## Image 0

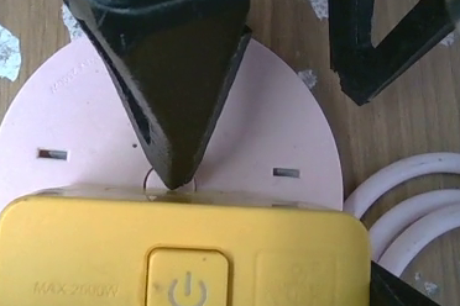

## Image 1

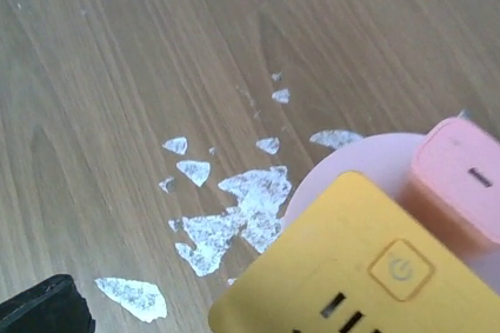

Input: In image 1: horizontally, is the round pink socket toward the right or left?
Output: Right
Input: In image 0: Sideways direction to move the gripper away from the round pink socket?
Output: Right
